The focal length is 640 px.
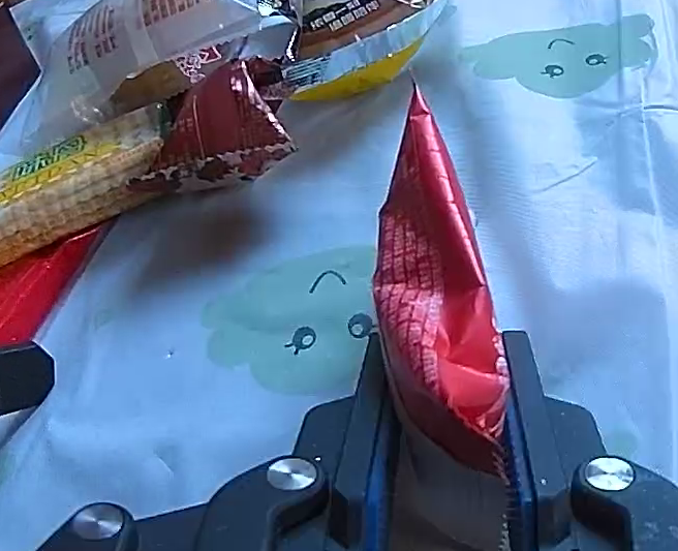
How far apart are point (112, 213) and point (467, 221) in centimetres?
13.9

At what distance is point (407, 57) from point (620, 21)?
0.252 ft

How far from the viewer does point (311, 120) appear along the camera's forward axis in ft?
0.70

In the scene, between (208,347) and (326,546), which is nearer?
(326,546)

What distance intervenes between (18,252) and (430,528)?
159mm

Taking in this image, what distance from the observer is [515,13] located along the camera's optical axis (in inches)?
8.52

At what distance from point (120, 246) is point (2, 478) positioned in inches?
3.37

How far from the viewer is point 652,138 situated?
5.99 inches

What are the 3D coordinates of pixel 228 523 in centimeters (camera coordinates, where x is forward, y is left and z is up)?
(7.3, 1.4, -3.0)

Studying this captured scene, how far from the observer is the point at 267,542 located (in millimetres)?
71

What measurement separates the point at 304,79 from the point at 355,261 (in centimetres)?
6.9

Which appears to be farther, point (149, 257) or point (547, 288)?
point (149, 257)

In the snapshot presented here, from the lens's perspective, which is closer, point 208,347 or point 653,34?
point 208,347

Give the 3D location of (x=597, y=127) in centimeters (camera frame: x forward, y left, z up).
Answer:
(16.1, -7.1, 4.0)

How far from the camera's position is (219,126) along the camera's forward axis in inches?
7.22

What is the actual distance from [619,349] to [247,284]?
0.316 feet

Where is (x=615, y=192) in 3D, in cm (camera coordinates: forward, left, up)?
(14.4, -6.7, 1.9)

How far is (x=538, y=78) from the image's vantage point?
18.6cm

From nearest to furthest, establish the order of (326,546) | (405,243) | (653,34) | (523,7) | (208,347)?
(326,546)
(405,243)
(208,347)
(653,34)
(523,7)

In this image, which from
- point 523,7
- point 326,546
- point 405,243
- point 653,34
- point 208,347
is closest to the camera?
point 326,546

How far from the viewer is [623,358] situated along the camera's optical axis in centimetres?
11.7

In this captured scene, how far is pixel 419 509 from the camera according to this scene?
0.11 m

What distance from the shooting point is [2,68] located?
32.2 cm
